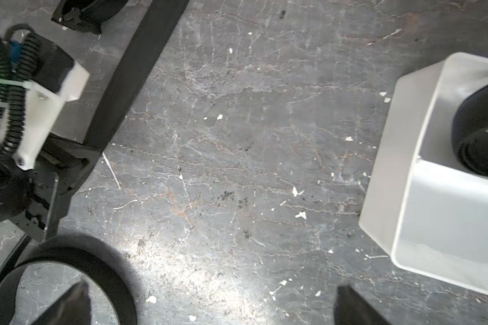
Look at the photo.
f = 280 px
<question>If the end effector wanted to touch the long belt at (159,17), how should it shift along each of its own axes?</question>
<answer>left 7.0 centimeters, up 6.1 centimeters, forward 27.3 centimeters</answer>
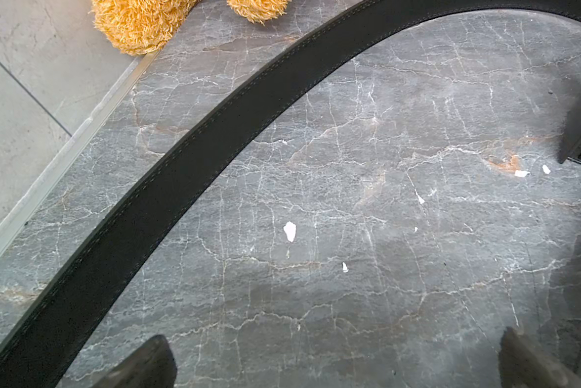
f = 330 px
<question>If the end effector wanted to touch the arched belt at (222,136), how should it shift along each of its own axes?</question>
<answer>left 6.8 centimeters, up 1.8 centimeters, forward 12.5 centimeters</answer>
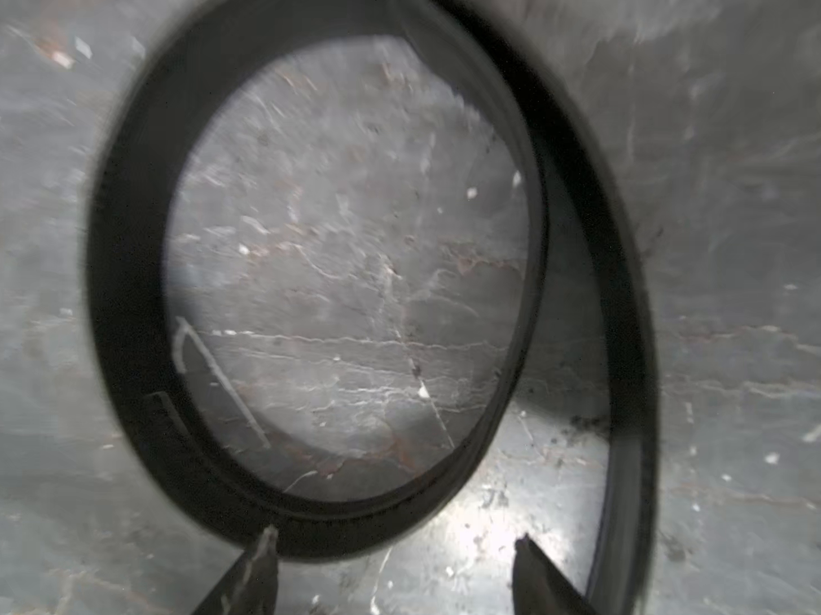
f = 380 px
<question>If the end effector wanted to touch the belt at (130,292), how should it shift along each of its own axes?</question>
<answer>left 12.2 centimeters, up 3.0 centimeters, forward 9.6 centimeters</answer>
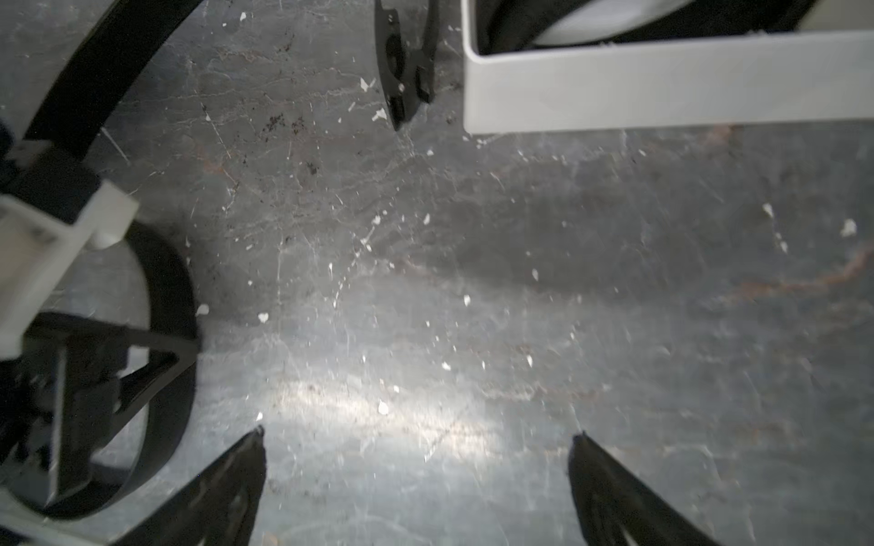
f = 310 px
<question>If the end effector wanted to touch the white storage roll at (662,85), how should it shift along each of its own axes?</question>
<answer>right 13.2 centimeters, up 10.0 centimeters, forward 13.6 centimeters</answer>
